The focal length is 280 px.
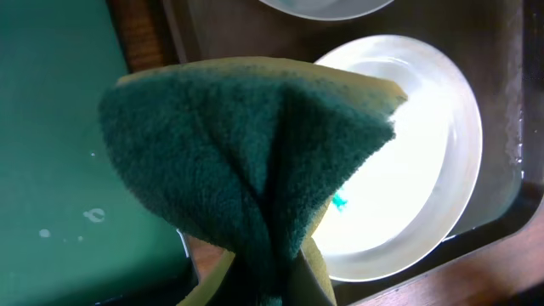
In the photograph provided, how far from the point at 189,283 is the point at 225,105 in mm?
169

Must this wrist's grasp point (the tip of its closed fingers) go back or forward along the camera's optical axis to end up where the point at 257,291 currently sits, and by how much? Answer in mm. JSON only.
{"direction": "back", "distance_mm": 24}

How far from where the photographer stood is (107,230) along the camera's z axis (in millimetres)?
183

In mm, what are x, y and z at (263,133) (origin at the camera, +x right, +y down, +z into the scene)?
(-2, -5, 68)

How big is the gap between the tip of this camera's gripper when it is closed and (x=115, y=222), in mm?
137

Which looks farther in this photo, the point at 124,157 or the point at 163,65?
the point at 163,65

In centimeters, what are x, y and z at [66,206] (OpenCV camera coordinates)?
(-13.1, 3.4, 17.4)

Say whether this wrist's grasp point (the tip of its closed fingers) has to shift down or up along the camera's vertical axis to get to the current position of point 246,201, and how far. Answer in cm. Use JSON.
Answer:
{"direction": "up", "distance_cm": 2.1}

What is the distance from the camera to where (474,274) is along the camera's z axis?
28.4 centimetres

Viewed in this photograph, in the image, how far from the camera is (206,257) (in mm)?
198

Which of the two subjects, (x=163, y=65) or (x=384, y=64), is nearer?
(x=163, y=65)

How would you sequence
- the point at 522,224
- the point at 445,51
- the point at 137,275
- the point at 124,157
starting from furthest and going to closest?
the point at 522,224, the point at 445,51, the point at 137,275, the point at 124,157

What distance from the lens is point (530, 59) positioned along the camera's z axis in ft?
0.815

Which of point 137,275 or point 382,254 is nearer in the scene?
point 137,275

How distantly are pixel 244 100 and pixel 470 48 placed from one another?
9.92 inches

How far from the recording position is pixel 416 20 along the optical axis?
21.5cm

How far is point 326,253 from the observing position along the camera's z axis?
0.226m

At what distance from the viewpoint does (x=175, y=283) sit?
193 millimetres

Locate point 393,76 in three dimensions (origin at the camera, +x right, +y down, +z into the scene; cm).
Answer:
(9.4, -6.0, 21.3)

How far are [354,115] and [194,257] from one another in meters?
0.174

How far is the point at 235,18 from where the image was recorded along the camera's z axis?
0.182m

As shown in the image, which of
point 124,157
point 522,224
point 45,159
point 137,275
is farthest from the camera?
point 522,224

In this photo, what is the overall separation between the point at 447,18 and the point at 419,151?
0.110 m

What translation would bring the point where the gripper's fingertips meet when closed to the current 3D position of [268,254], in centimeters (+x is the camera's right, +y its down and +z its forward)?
(0.0, -0.8, -2.4)

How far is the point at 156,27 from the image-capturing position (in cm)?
17.1

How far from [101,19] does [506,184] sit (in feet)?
1.199

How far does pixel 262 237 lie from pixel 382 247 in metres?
0.204
